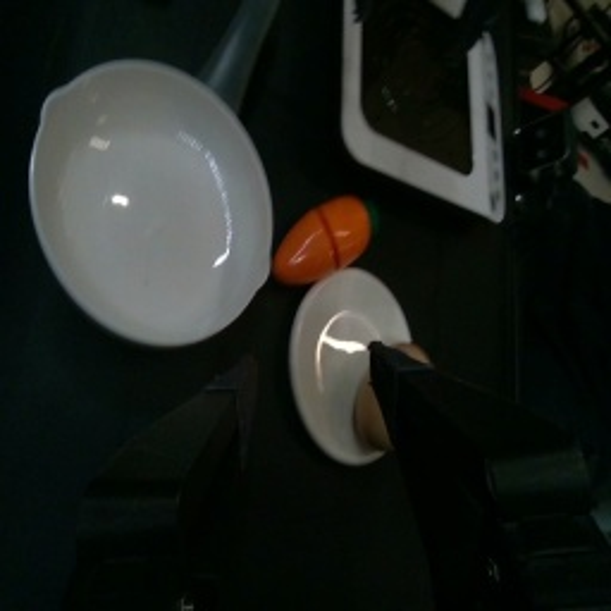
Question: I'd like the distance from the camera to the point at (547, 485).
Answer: 7.1 cm

